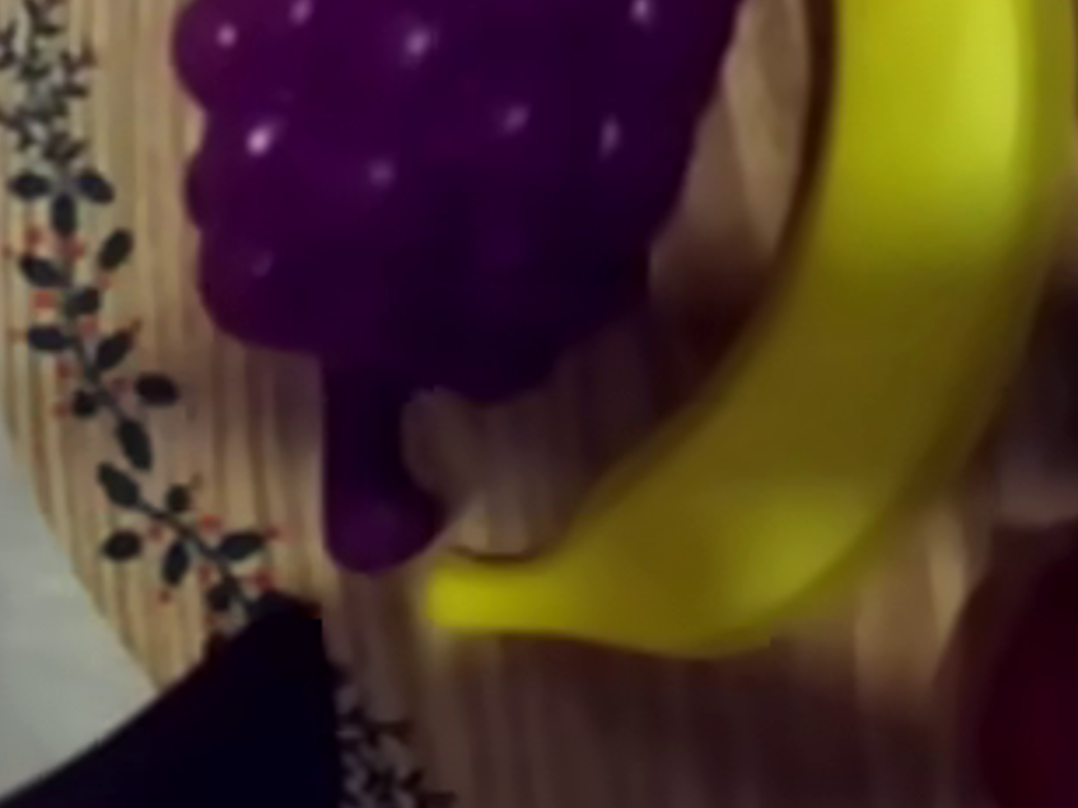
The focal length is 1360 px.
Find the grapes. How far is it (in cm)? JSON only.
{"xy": [467, 54], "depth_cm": 15.4}
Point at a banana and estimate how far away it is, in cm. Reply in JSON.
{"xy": [908, 250], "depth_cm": 17.1}
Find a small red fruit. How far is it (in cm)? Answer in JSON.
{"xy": [1058, 690], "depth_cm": 17.4}
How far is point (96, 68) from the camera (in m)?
0.204
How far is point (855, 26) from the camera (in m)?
0.170
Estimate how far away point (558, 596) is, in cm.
20.0
